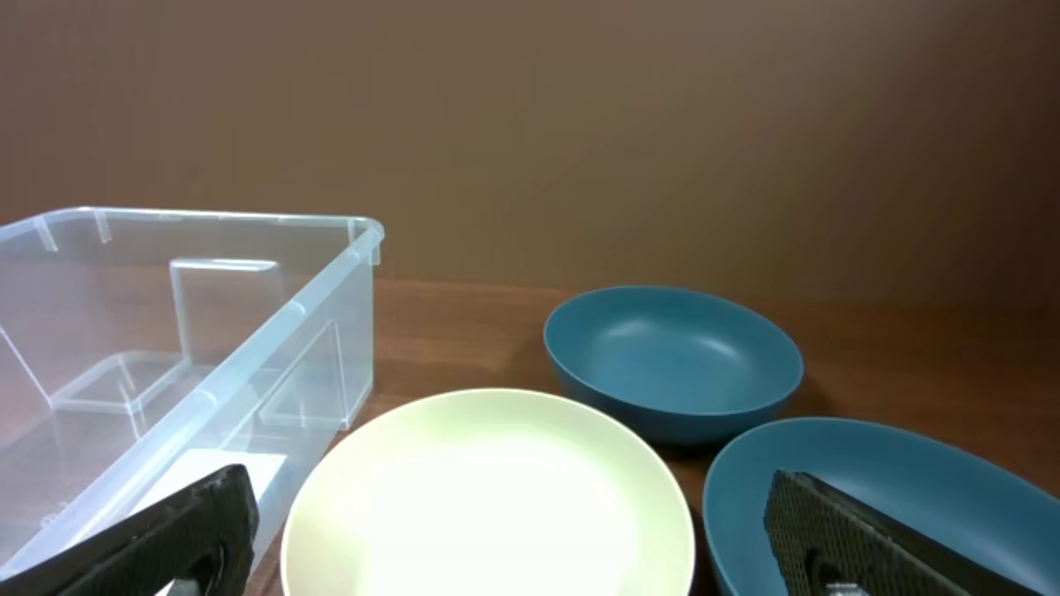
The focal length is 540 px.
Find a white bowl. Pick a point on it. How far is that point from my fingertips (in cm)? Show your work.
Where the fingertips would meet: at (524, 493), depth ≈ 9.5 cm
White bowl: at (491, 495), depth ≈ 34.3 cm
Forward = object depth - fingertip depth = 34.3 - 9.5 = 24.8 cm
Right of the fingertips ≈ -2.2 cm
Down from the fingertips ≈ 9.3 cm
Total distance = √(forward² + right² + down²) = √(24.8² + (-2.2)² + 9.3²) = 26.6 cm
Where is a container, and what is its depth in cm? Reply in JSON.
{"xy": [186, 315], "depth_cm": 45.9}
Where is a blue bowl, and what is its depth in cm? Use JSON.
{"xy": [671, 358], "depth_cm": 49.1}
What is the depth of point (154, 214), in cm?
44.5
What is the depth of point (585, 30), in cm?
51.7
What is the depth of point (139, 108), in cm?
58.2
